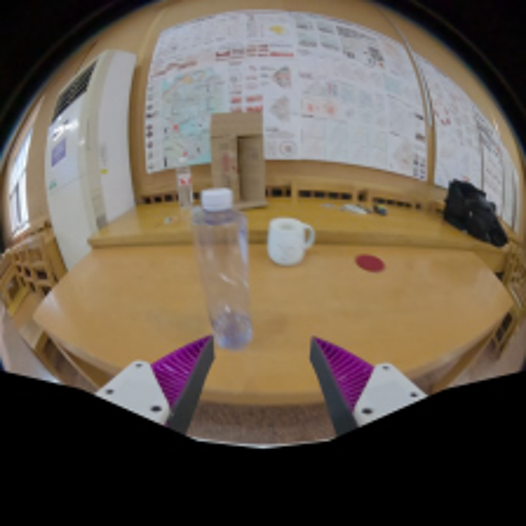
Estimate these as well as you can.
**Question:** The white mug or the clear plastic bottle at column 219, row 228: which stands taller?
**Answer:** the clear plastic bottle

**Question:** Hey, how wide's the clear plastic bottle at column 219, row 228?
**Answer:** approximately 5.7 cm

